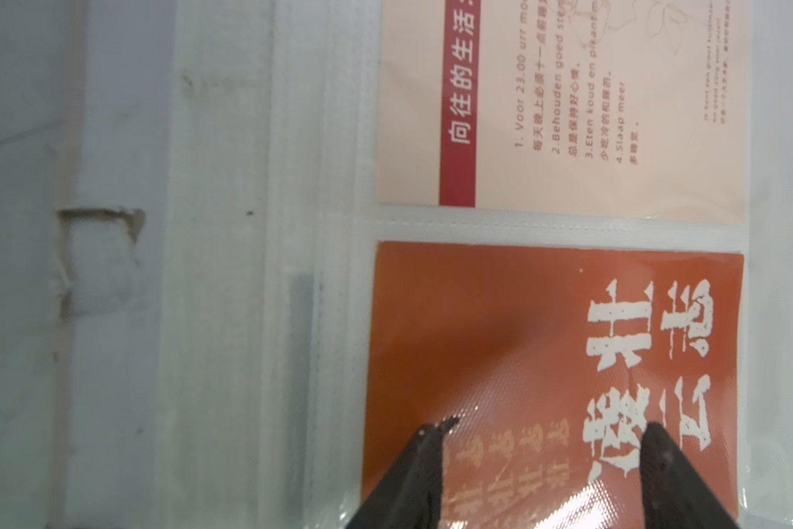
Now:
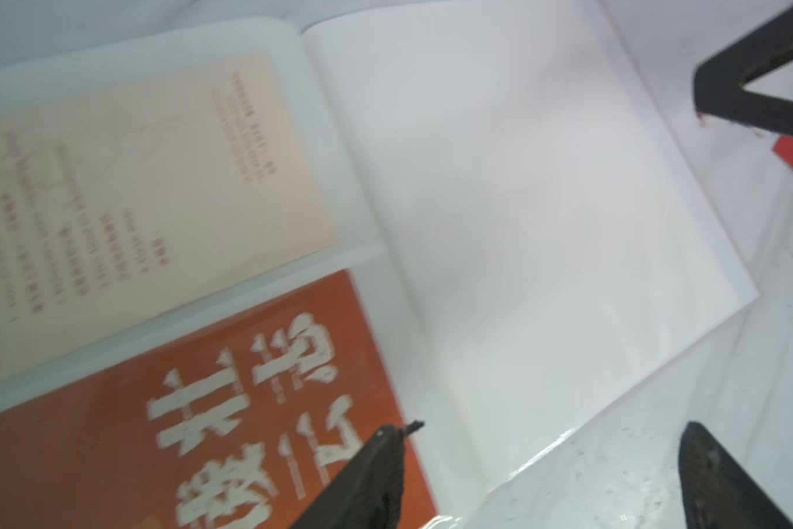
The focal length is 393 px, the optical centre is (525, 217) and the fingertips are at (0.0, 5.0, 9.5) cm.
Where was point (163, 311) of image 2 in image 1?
[622, 214]
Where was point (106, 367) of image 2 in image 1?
[573, 247]
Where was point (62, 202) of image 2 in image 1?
[581, 38]
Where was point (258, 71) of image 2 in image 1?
[740, 7]
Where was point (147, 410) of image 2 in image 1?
[588, 309]
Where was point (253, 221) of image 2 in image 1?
[700, 164]
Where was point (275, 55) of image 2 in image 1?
out of view
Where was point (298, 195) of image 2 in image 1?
[731, 158]
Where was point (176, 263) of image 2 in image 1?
[640, 168]
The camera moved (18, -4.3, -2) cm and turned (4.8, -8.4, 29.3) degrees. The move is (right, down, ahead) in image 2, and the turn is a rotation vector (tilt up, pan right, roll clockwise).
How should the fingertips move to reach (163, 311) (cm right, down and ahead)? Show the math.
In image 1: (622, 214)
Lens distortion: small
Corrected for the turn = (622, 214) rotated by (-4.8, 8.4, -29.3) degrees = (677, 182)
Shift in x = 677 - 163 = 514 px
Pixels from centre = 677 - 525 = 152 px
Depth = (focal length * move right - pixels from centre * move ahead) / shift = (393 * 18 - 152 * (-2)) / 514 = (7074 - (-304)) / 514 = 7378 / 514 = 14.4 cm
Right of the camera ≈ -13.3 cm
Down from the camera ≈ 3.2 cm
From the fingertips = (right, down, depth) - fingertips = (-13.3, 3.2, 14.4) - (0.0, 5.0, 9.5) = (-13.3, -1.8, 4.9) cm
Would closing now pinch that exact spot? no
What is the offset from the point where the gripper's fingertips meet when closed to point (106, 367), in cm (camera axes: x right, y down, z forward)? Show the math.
In image 1: (573, 247)
Lens distortion: small
Corrected for the turn = (573, 247) rotated by (-4.8, 8.4, -29.3) degrees = (648, 237)
Shift in x = 648 - 106 = 542 px
Pixels from centre = 648 - 525 = 123 px
Depth = (focal length * move right - pixels from centre * move ahead) / shift = (393 * 18 - 123 * (-2)) / 542 = (7074 - (-246)) / 542 = 7320 / 542 = 13.5 cm
Right of the camera ≈ -14.5 cm
Down from the camera ≈ 4.9 cm
From the fingertips = (right, down, depth) - fingertips = (-14.5, 4.9, 13.5) - (0.0, 5.0, 9.5) = (-14.5, -0.1, 4.0) cm
Would closing now pinch that exact spot? no
